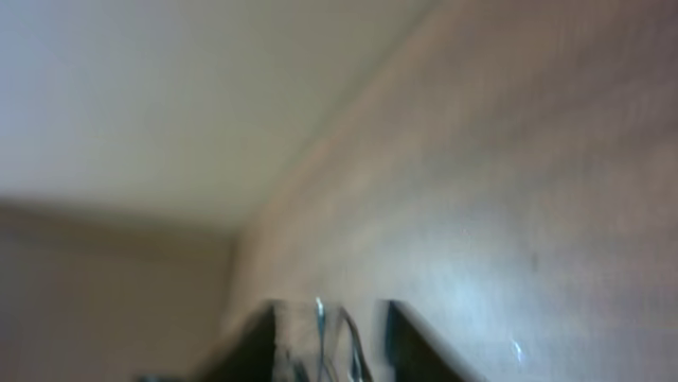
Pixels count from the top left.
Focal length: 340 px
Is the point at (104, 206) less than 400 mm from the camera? no
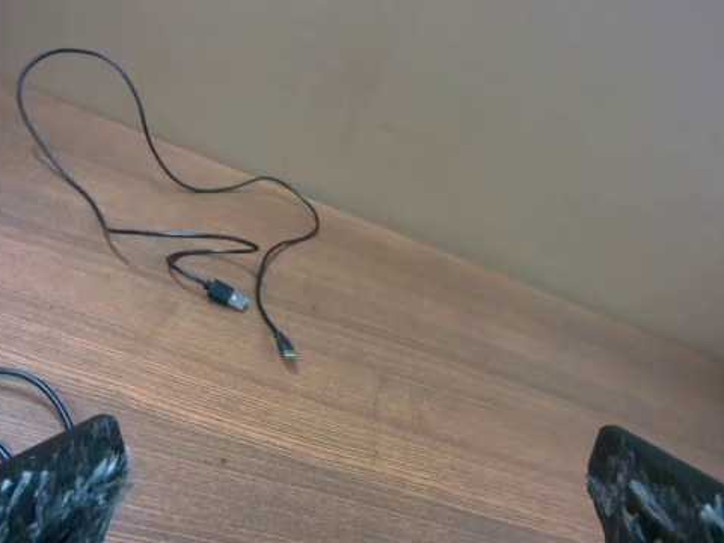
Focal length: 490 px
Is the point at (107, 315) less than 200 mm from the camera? no
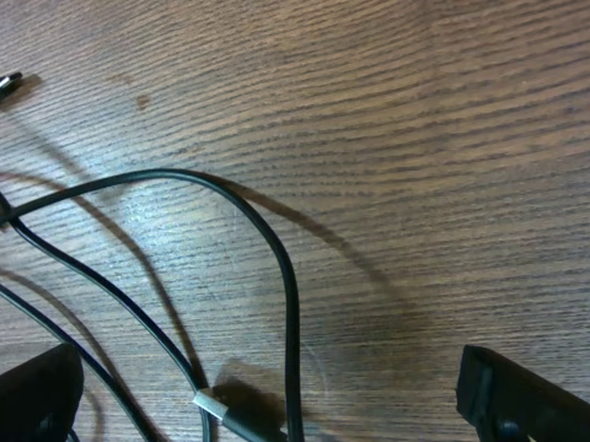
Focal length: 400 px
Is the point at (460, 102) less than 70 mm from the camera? no
